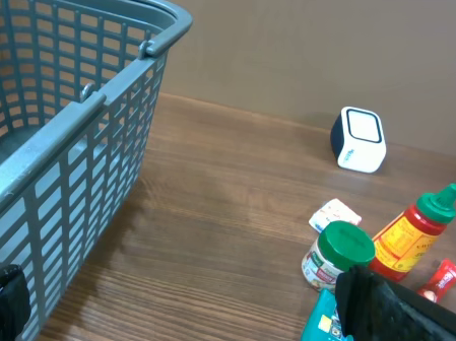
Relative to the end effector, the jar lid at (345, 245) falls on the right.
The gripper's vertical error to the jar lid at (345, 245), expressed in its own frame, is 20.3 centimeters down.
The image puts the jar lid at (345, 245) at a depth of 41.7 centimeters.
